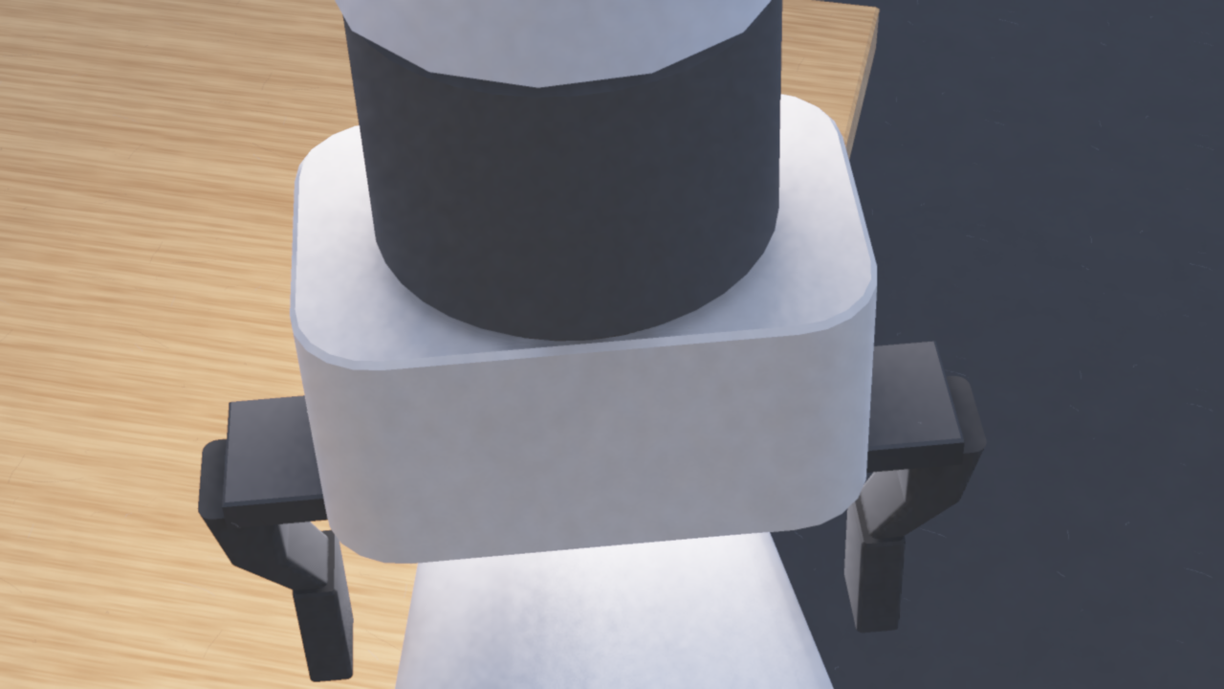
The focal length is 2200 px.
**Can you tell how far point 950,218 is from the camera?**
254.1cm.

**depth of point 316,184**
33.2cm.

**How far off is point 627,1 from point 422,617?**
15.2cm.

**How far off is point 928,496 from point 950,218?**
221.4cm.

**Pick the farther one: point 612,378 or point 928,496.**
Point 928,496.

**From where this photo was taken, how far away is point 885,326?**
238.1cm.

